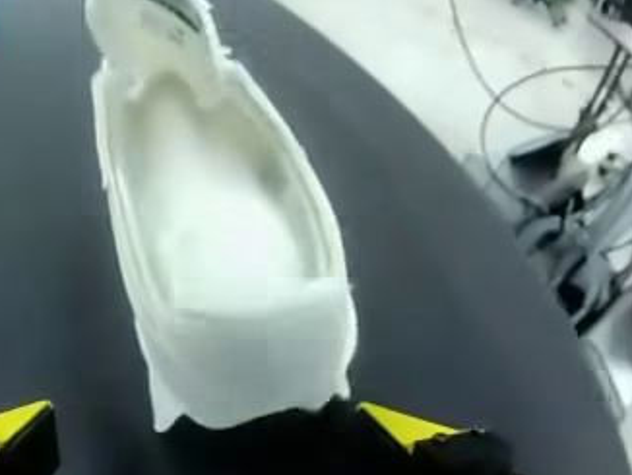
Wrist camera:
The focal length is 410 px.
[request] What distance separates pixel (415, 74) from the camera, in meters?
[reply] Depth: 1.864 m.
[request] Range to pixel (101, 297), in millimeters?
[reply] 203 mm or so.
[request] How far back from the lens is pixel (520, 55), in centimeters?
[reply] Approximately 227.0 cm.
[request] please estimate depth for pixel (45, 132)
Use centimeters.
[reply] Roughly 27.7 cm.
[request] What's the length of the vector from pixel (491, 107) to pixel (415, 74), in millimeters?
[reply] 403 mm
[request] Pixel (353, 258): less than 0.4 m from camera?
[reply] Yes
